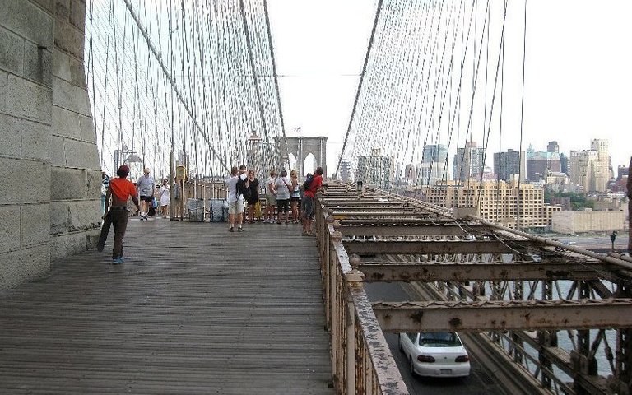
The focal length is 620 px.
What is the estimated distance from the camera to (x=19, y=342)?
13.2ft

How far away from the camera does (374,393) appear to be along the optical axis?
5.16 ft

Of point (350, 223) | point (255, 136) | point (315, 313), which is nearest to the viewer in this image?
point (315, 313)

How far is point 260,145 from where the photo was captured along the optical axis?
103 ft

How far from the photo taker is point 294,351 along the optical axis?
12.7ft

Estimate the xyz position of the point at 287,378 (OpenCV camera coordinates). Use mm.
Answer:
(-157, 1000, 3418)

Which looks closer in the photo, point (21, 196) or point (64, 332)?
point (64, 332)

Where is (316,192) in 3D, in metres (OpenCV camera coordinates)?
(0.01, -0.09, 10.69)

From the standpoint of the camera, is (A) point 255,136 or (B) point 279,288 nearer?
(B) point 279,288

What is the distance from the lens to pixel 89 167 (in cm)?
821

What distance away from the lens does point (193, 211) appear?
14.0m

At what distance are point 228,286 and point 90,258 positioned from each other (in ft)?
8.29

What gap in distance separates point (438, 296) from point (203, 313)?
9262 mm

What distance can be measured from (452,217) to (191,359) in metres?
5.11

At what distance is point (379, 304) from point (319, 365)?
524 millimetres

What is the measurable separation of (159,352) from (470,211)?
5.37m

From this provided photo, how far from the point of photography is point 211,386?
10.8 ft

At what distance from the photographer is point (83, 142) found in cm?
807

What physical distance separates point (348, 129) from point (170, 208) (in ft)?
173

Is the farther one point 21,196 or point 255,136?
point 255,136

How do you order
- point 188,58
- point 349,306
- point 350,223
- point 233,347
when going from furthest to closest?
point 188,58 → point 350,223 → point 233,347 → point 349,306

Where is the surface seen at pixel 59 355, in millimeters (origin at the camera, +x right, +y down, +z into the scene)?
(-1561, 964, 3758)

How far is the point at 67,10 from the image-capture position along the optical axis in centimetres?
773
